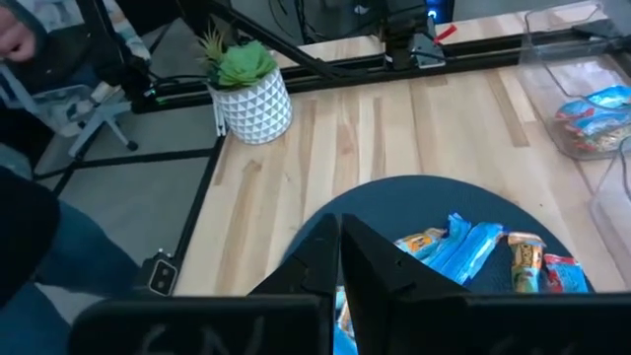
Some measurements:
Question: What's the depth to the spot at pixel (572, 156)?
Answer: Roughly 0.461 m from the viewpoint.

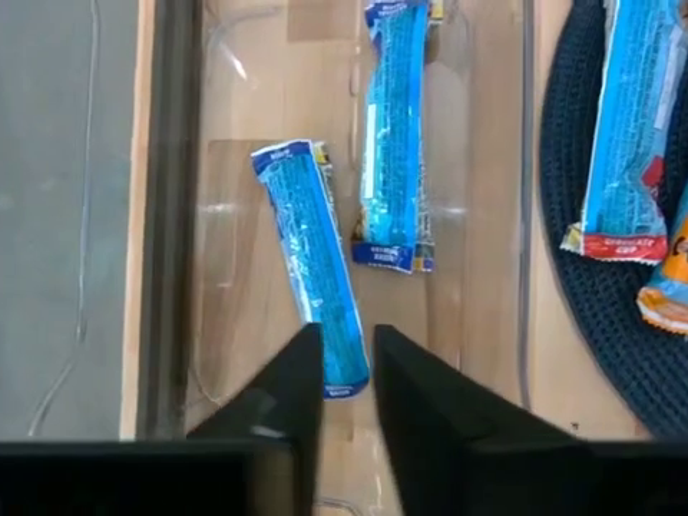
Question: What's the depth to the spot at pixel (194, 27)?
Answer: Roughly 0.260 m from the viewpoint.

